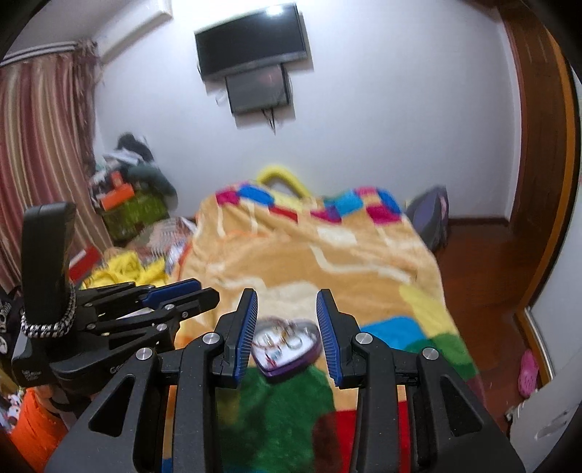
1. distance from camera to the point at 330,356?
A: 7.8 cm
B: 4.9 cm
A
2. distance from camera to the point at 132,346?
A: 16.2 cm
B: 8.7 cm
B
3. distance from camera to the point at 140,199?
A: 81.2 cm
B: 148.9 cm
B
